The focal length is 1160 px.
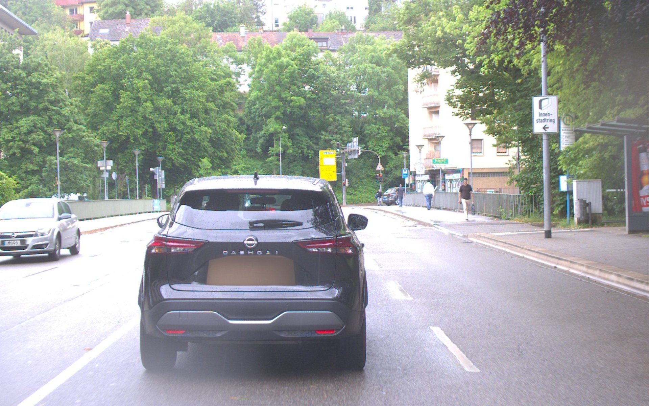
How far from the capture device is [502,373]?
9.59 metres

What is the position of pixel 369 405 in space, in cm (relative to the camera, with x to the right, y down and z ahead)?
(33, 145, 816)

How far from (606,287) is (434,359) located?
294 inches

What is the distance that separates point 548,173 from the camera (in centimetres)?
4268

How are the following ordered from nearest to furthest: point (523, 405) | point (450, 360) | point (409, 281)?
point (523, 405)
point (450, 360)
point (409, 281)

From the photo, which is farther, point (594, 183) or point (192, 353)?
point (594, 183)

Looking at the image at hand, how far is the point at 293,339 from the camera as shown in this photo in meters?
8.47

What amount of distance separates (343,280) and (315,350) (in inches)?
21.6

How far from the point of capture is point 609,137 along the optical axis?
107ft

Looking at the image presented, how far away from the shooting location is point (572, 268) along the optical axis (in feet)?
69.0

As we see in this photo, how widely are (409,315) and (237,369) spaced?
498cm

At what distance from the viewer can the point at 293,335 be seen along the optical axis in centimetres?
842

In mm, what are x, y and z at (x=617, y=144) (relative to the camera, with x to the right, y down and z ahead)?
(8180, -1489, 32163)

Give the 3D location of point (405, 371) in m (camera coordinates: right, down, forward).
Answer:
(0.68, 1.41, 9.53)

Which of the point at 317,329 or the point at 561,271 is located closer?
the point at 317,329

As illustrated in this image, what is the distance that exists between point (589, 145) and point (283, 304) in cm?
2748

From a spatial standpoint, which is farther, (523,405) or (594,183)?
(594,183)

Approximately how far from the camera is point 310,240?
27.6ft

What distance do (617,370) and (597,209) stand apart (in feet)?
78.5

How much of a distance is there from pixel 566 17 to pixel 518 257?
18.2 ft

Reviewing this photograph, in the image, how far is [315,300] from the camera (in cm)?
849

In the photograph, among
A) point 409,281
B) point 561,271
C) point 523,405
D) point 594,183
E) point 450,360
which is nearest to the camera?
point 523,405

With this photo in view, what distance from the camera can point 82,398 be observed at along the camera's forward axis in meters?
8.36
